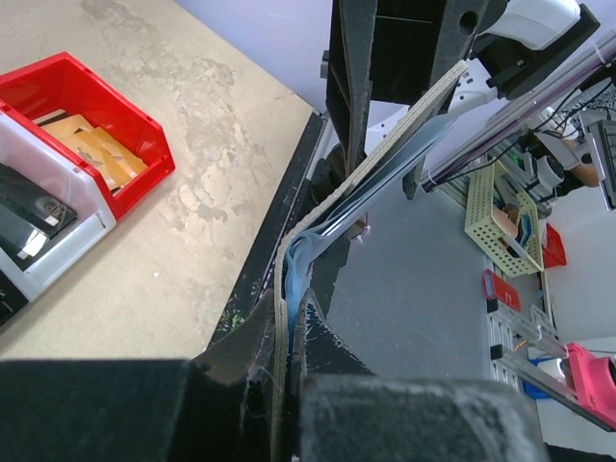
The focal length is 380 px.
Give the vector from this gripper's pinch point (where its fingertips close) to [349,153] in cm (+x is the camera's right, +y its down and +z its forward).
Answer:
(2.6, -6.4, 3.5)

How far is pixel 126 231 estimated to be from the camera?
0.472 meters

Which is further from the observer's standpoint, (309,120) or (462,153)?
(462,153)

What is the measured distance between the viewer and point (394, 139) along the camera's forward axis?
0.127 metres

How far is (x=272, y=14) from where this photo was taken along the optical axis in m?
0.746

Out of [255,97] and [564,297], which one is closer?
[255,97]

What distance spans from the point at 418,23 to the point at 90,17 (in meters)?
0.632

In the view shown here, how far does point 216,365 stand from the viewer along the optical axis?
0.074m

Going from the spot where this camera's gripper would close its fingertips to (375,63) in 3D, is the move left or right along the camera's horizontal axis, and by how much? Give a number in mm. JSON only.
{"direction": "right", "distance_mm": 43}

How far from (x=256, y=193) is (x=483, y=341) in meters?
0.559

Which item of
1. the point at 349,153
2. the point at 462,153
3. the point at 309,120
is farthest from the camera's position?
the point at 462,153

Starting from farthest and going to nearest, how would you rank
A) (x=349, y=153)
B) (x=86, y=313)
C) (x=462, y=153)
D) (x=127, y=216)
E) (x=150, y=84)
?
1. (x=462, y=153)
2. (x=150, y=84)
3. (x=127, y=216)
4. (x=86, y=313)
5. (x=349, y=153)

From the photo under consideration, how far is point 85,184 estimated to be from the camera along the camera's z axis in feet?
1.286

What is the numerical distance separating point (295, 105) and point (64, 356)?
2.048 feet

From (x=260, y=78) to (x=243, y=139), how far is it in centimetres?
19.2

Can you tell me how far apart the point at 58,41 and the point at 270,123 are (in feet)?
1.155

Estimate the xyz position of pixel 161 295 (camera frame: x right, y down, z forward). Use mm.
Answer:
(-187, 75, 460)

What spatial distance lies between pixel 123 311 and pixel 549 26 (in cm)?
56.7

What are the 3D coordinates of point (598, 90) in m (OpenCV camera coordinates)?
(0.530, -0.266, 0.687)

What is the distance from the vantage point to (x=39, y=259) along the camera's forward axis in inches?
14.37

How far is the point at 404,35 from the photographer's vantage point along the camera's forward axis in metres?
0.192

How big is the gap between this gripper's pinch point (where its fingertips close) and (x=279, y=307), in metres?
0.032

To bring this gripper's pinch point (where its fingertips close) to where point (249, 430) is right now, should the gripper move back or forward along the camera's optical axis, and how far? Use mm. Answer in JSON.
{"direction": "back", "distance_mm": 94}

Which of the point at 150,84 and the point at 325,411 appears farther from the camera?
the point at 150,84

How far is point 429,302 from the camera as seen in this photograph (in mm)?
737

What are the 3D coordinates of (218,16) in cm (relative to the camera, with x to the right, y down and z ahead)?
(-19.5, -45.2, 77.1)

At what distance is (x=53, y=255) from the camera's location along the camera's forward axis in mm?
373
